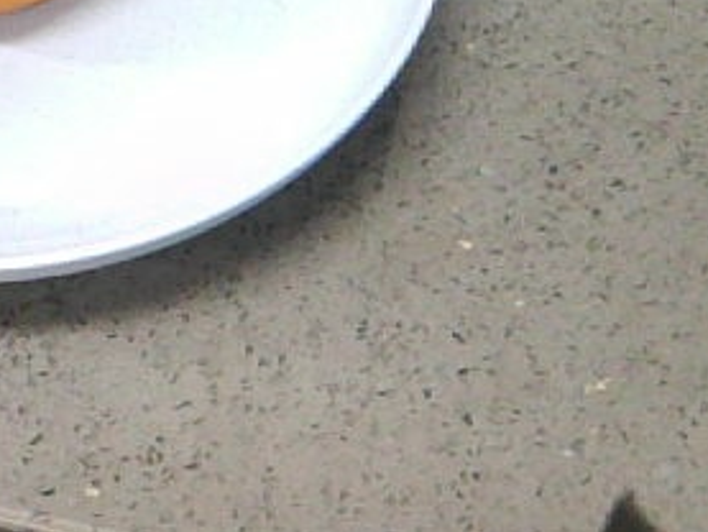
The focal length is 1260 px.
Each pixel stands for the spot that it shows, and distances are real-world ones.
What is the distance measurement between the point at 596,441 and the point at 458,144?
81 mm

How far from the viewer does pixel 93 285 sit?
0.282 meters

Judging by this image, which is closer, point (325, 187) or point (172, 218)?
point (172, 218)

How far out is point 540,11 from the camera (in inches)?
13.52

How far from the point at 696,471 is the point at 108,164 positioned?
147 millimetres

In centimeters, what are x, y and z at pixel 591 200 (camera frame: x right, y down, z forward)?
(5.6, -1.5, 31.3)

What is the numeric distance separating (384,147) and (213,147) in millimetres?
43

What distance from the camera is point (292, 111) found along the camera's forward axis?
0.993 ft

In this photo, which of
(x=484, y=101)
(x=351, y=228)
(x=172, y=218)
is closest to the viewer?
(x=172, y=218)

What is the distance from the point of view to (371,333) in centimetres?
28.5

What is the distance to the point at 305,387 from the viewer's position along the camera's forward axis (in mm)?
276

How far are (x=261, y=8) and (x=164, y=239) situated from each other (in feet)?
0.314

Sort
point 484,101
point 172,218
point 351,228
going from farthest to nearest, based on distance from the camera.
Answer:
point 484,101, point 351,228, point 172,218

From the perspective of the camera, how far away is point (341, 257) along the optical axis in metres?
0.295

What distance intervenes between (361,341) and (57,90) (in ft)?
0.324

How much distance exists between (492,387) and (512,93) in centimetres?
8.3

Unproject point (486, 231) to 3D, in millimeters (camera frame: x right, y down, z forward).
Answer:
(31, -8, 304)

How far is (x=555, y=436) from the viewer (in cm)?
27.8

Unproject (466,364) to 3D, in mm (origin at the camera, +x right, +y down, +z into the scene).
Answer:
(25, 22, 285)

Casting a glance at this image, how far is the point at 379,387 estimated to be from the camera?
279 millimetres

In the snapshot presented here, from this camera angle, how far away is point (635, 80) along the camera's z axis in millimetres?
335

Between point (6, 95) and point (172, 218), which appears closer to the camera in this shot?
point (172, 218)
